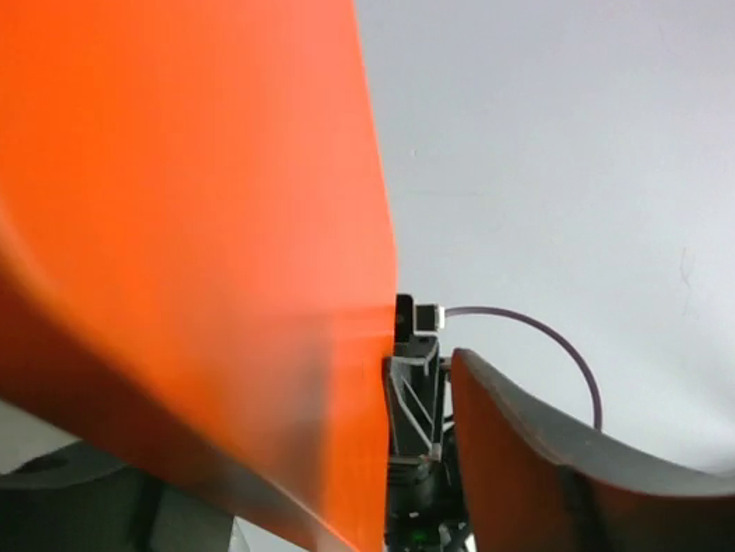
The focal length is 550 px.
The camera's distance to pixel (707, 410) comes out to 812 millimetres.
Pixel (256, 424) and pixel (411, 80) differ in depth, and the closer of them is pixel (256, 424).
The depth of pixel (545, 18) is 626 millimetres.
Of pixel (527, 80) and pixel (126, 542), the more remote from the camera is pixel (527, 80).
The vector from pixel (256, 424) to pixel (545, 18) has a length of 660 millimetres.
Pixel (685, 259) sits 732 millimetres from the camera.
A straight line from pixel (411, 80) to pixel (707, 410) would be 643 millimetres long.
The distance separating pixel (527, 80) and pixel (126, 542) is roughly 672 millimetres.
